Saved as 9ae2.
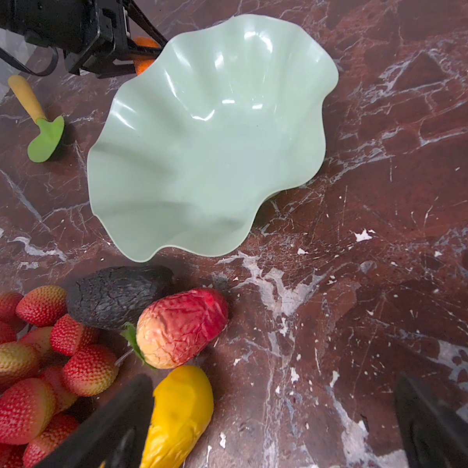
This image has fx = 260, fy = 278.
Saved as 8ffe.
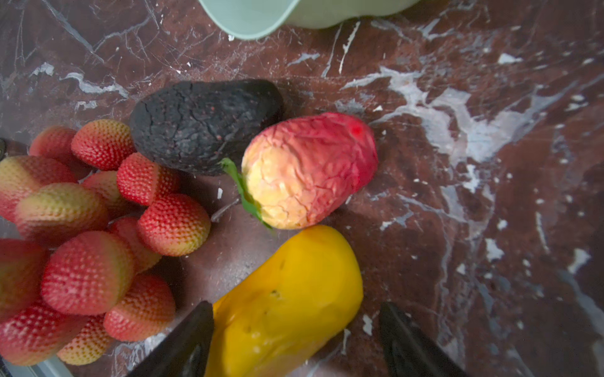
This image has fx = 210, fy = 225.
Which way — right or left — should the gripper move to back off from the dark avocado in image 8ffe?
right
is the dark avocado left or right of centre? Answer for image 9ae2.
left
